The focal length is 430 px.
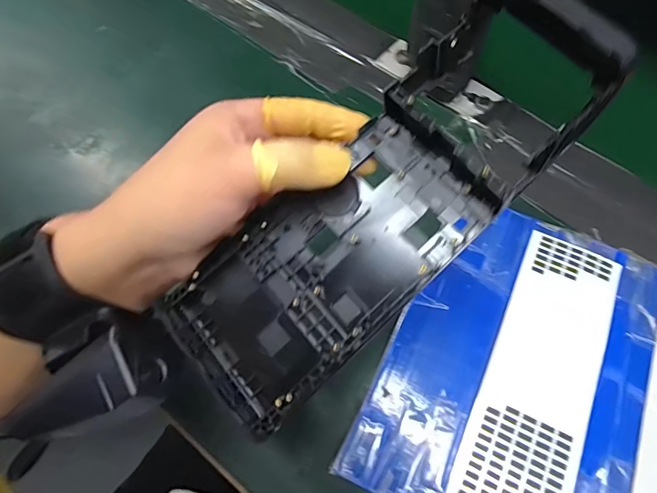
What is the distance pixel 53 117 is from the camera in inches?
15.15

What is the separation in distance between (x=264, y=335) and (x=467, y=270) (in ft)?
0.522

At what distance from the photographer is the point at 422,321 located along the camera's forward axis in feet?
0.957

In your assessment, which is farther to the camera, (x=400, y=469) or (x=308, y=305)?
(x=400, y=469)

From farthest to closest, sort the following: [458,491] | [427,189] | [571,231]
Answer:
[571,231], [458,491], [427,189]

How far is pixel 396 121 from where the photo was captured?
0.207 m

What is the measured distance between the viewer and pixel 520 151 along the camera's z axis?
1.093 feet

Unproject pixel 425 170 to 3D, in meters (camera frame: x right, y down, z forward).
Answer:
(0.046, -0.037, 0.199)

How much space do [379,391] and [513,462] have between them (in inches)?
3.40

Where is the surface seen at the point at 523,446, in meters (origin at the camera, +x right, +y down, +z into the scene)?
(0.116, 0.117, 0.255)

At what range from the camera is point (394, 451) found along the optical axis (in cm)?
26.6

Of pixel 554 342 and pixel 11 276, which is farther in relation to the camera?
pixel 554 342

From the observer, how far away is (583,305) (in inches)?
10.93

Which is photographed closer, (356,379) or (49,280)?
(49,280)

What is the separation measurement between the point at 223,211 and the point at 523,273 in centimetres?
20.8

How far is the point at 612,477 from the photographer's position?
0.246 m

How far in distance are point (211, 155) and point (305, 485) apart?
0.773 feet

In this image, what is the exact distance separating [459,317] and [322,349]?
0.439 feet

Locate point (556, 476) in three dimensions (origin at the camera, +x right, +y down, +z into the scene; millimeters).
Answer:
(132, 131, 247)

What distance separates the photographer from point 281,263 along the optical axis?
205 mm

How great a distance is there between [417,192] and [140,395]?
14.1cm

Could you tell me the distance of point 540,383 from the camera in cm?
26.6

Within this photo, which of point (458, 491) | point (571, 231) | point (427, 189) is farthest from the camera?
point (571, 231)
